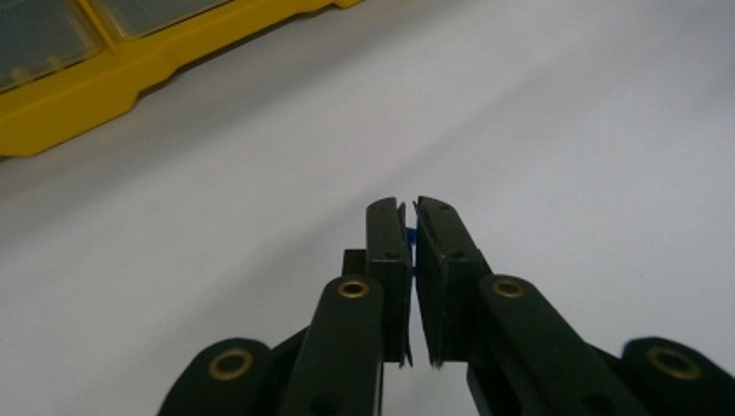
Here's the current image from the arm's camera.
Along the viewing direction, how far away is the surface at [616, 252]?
approximately 157 mm

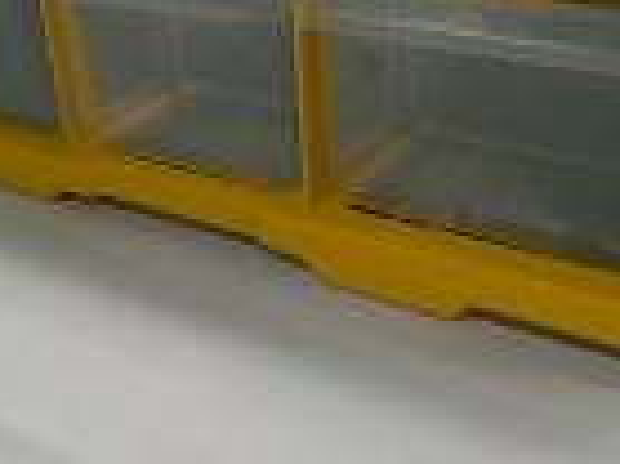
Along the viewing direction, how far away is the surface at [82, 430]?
approximately 279 mm

